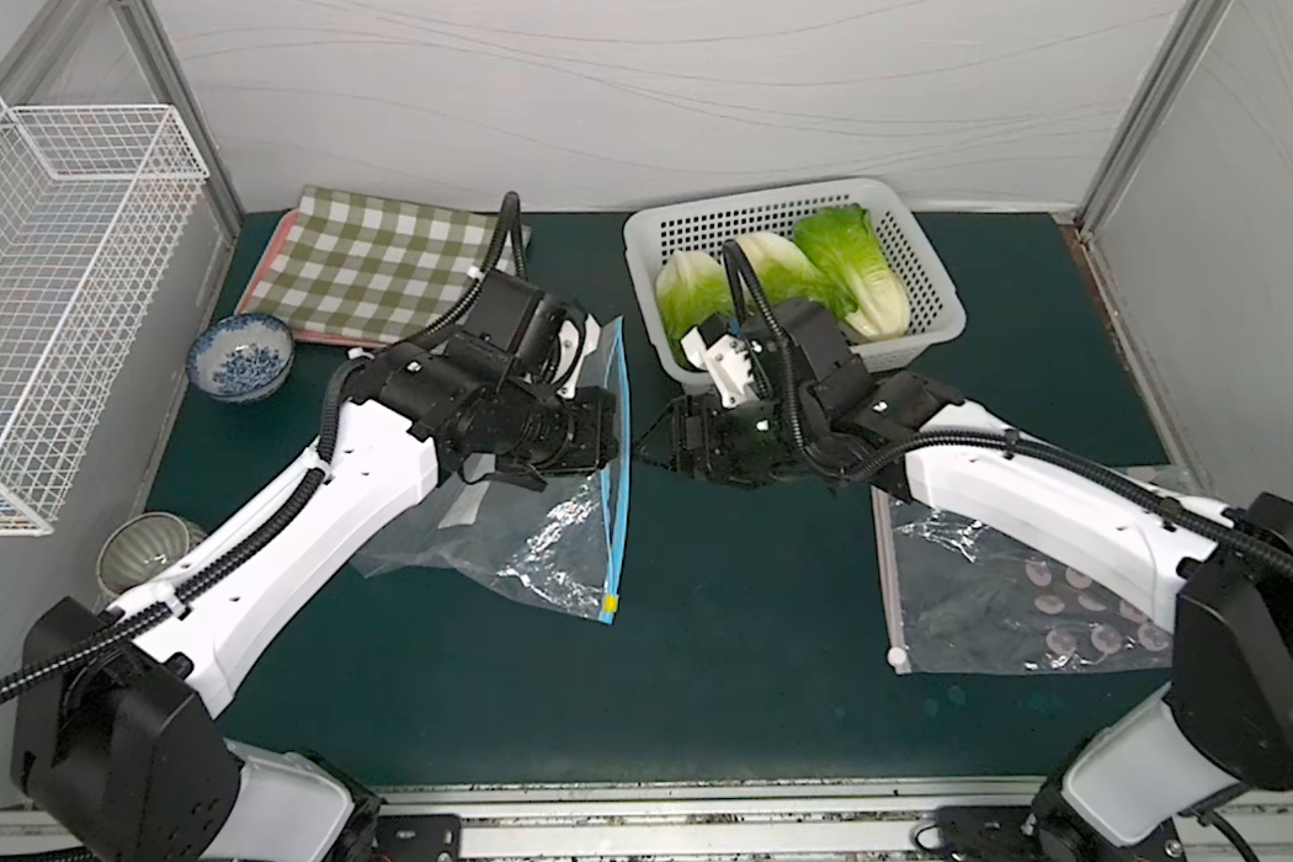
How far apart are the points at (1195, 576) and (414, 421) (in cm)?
42.9
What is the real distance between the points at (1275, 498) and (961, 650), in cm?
45.1
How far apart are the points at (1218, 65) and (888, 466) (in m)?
0.744
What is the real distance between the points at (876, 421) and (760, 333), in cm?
10.1
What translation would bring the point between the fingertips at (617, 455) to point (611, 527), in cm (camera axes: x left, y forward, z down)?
0.5, -2.1, 5.9
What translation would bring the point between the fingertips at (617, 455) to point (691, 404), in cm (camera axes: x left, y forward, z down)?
-6.1, -5.9, -5.1
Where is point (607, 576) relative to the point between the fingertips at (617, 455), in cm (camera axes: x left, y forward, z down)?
0.8, -3.1, 9.8
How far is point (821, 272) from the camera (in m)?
1.071
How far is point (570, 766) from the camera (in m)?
0.805
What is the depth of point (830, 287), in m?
1.037
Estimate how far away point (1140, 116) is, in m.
1.116
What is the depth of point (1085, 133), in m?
1.167
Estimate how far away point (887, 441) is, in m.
0.602
